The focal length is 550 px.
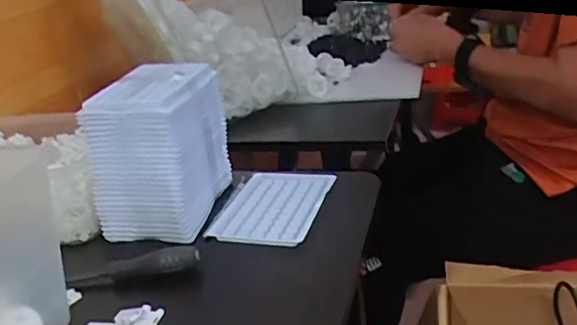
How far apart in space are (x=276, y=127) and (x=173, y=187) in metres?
0.33

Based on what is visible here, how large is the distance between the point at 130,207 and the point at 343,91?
1.496 feet

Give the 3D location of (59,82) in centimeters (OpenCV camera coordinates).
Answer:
(-35.0, -12.2, 83.9)

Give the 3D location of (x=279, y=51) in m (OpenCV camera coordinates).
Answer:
(-0.013, -0.155, 0.761)

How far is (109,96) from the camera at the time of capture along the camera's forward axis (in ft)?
1.65

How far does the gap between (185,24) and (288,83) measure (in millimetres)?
171

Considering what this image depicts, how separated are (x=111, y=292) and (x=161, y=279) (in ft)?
0.16

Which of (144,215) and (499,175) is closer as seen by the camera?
(144,215)

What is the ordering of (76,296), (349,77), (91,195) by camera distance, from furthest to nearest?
1. (349,77)
2. (91,195)
3. (76,296)

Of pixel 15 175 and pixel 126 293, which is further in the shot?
pixel 126 293

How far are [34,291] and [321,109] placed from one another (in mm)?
517

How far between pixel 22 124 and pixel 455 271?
59.2 centimetres

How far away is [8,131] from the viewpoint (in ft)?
2.18

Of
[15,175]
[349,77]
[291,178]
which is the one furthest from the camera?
[349,77]

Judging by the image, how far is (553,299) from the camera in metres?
0.66

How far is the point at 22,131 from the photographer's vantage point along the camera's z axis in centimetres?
66.0

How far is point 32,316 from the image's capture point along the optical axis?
0.42 metres

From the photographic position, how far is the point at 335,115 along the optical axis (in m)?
0.87

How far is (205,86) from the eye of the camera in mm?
546

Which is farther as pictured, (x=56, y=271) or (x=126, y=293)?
(x=126, y=293)

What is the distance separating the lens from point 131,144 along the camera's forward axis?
497 millimetres

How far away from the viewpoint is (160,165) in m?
0.51

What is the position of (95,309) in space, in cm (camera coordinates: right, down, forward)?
(-17.4, 13.2, 49.5)
